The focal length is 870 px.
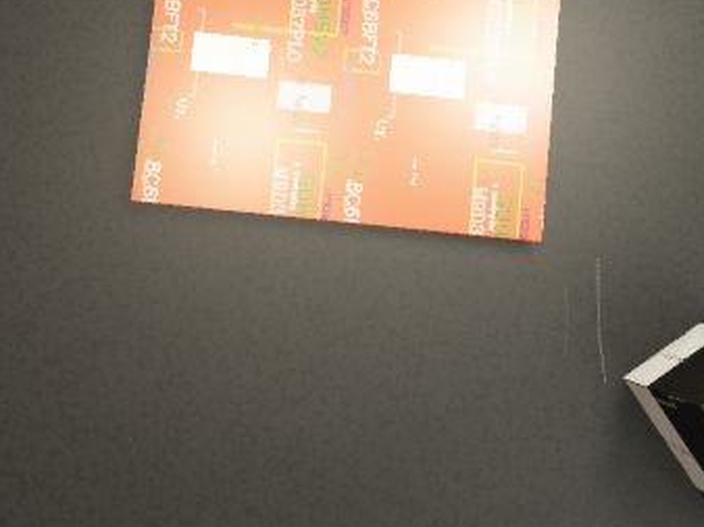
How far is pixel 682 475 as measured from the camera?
1.751ft

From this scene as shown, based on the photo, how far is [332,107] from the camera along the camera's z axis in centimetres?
50.0

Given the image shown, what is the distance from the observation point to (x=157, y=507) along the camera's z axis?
0.509 metres

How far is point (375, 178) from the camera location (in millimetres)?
503

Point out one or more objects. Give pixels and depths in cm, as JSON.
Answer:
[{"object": "book", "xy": [348, 84], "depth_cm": 50.1}]

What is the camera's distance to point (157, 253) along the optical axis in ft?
1.661

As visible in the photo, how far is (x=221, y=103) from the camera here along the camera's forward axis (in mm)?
495

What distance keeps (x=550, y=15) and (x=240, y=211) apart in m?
0.218

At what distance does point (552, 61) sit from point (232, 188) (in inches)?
8.03

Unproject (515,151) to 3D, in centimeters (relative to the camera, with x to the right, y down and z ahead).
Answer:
(9.6, -6.6, 51.0)

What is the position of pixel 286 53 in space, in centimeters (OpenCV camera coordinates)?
(-3.8, -12.3, 49.8)

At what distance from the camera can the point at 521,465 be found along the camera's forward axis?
1.725 ft

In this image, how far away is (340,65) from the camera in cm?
50.0
